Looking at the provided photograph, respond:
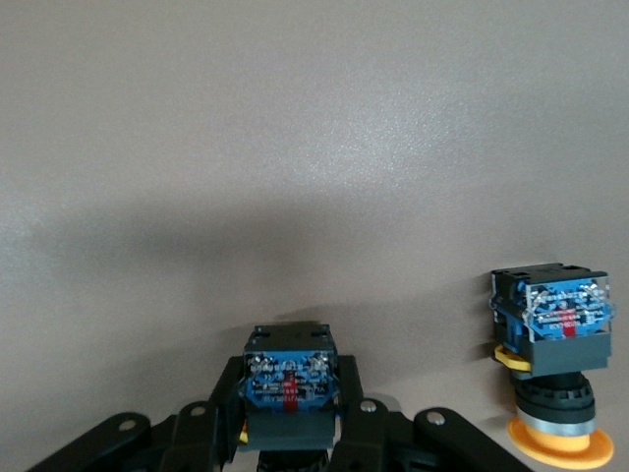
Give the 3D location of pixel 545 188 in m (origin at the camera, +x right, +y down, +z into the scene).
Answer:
(0.100, -0.022, 0.165)

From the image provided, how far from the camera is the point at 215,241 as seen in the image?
163 mm

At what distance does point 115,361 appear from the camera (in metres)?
0.168

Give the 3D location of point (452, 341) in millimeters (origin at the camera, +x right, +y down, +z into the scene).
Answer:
(62, 47, 172)

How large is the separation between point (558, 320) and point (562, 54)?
4.33 inches

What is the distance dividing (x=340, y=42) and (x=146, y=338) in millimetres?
151

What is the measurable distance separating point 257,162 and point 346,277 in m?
0.062

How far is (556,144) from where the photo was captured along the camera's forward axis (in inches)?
6.41

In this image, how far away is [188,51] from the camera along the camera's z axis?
0.502 ft

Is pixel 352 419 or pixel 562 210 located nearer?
pixel 352 419

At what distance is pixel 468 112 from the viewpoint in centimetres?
16.0

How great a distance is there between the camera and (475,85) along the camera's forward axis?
0.159m

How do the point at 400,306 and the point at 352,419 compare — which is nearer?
the point at 352,419

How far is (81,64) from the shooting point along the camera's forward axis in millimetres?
152

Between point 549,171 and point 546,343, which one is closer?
point 546,343

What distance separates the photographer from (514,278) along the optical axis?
0.152 m

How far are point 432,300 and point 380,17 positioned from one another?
122mm

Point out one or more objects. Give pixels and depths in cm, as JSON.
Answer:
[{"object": "orange-capped button", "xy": [549, 374], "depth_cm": 14.6}]
